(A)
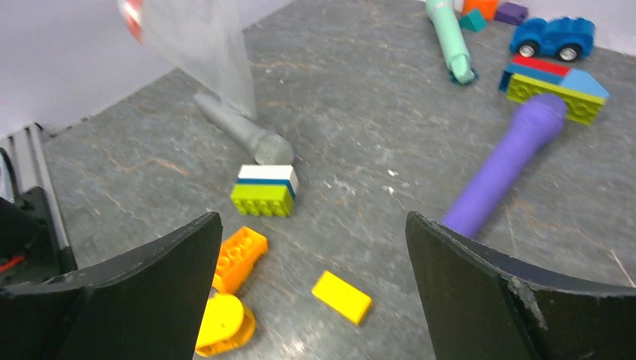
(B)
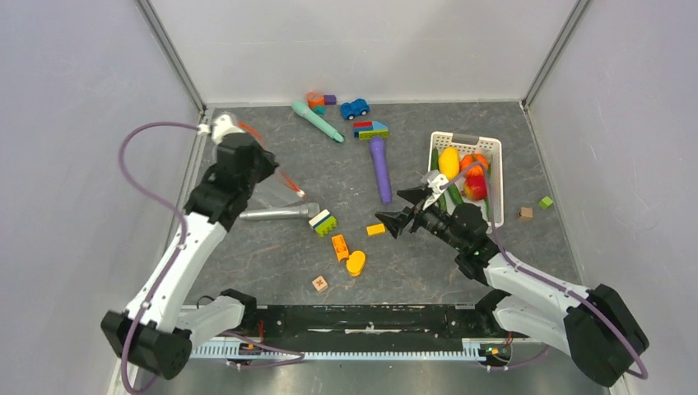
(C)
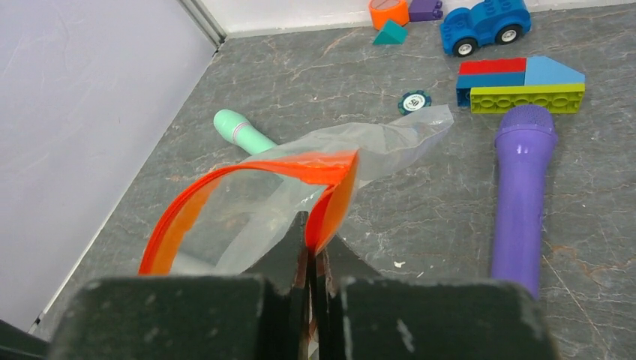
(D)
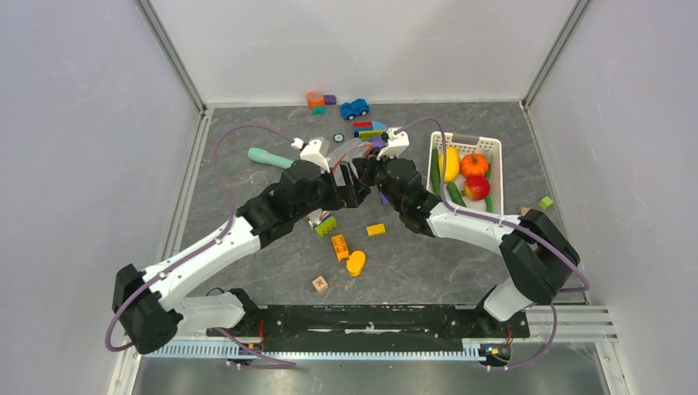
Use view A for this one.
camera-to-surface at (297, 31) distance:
63.9 centimetres
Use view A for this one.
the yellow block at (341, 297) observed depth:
29.1 centimetres
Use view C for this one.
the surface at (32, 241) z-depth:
54.0 centimetres
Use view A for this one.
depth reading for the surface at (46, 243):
40.4 centimetres
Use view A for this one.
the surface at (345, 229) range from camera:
34.7 centimetres
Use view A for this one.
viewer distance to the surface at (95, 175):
48.5 centimetres
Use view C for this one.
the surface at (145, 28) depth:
62.5 centimetres
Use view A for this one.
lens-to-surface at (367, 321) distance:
28.6 centimetres
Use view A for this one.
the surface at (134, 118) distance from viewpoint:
55.9 centimetres
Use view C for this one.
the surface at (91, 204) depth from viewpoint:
60.4 centimetres
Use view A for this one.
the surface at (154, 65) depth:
69.1 centimetres
